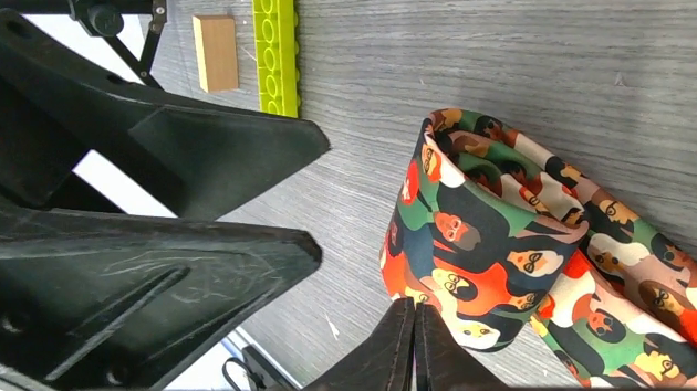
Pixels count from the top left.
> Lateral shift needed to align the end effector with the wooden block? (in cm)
14.1 centimeters to the left
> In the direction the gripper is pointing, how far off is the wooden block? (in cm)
24.7 centimeters
